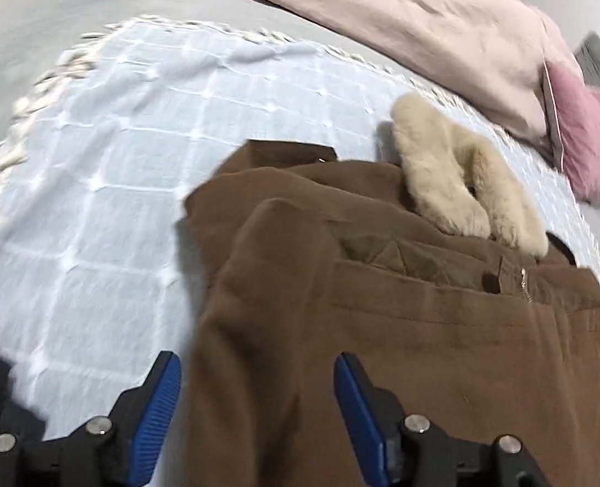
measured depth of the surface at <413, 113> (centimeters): 33.8
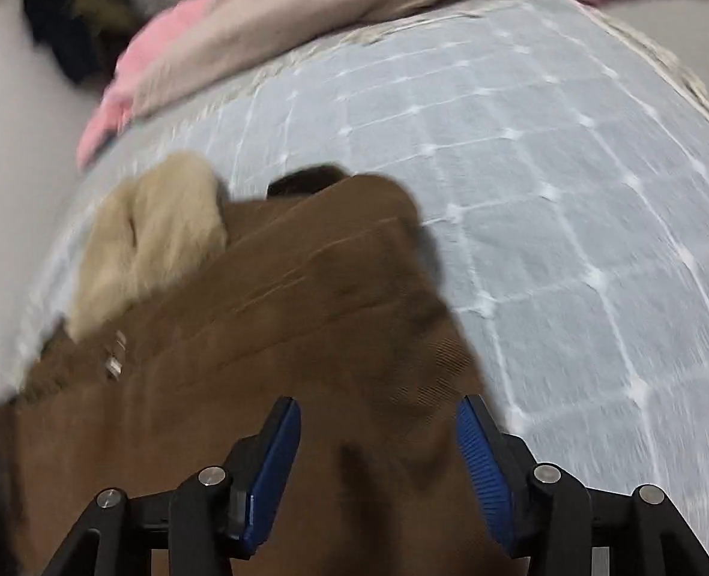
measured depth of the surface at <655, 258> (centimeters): 17.0
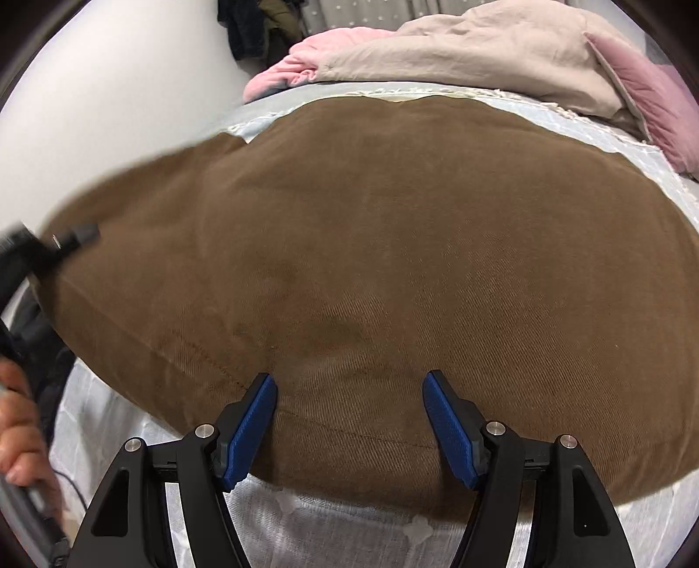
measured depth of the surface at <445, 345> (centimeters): 11.1
